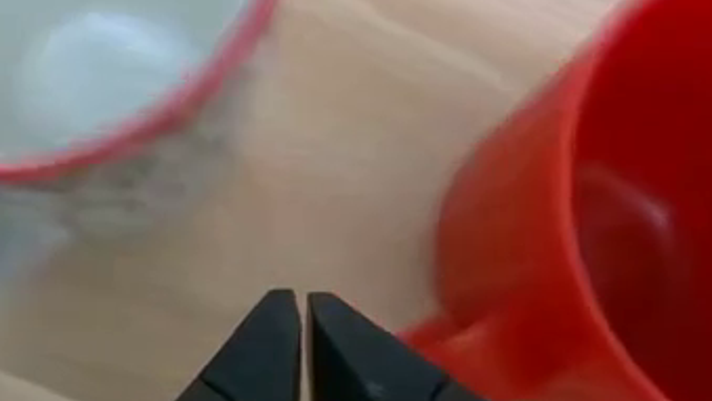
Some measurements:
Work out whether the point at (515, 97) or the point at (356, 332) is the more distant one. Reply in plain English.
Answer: The more distant is the point at (515, 97).
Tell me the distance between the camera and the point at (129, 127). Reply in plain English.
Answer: I'd estimate 0.086m.
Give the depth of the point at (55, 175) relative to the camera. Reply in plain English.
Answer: 0.087m from the camera.
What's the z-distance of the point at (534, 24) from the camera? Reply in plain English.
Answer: That's 0.218m.
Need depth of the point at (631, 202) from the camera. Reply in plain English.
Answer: The point at (631, 202) sits about 0.201m away.
